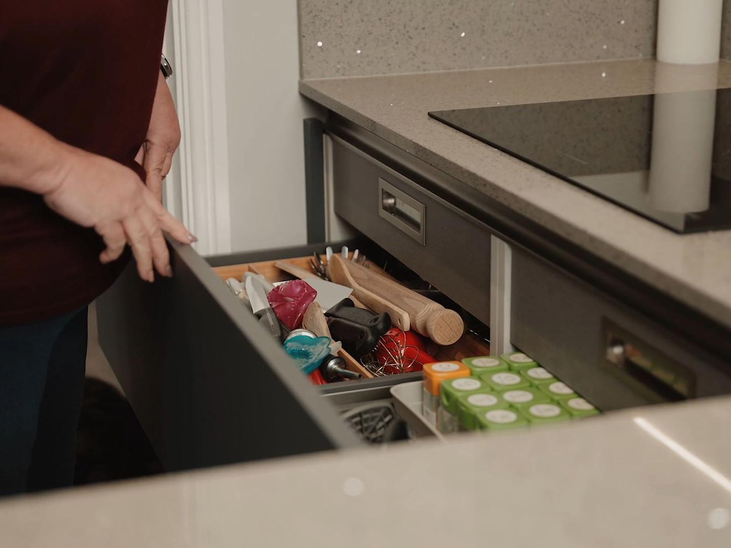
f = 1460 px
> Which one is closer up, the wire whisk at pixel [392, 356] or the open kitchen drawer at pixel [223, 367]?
The open kitchen drawer.
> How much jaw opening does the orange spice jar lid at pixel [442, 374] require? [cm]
4.3 centimetres.
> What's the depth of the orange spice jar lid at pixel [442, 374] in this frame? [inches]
85.5 inches.
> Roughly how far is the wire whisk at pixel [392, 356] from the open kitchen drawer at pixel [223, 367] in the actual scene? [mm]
692 millimetres.
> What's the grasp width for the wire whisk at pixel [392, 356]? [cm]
7.5 centimetres.
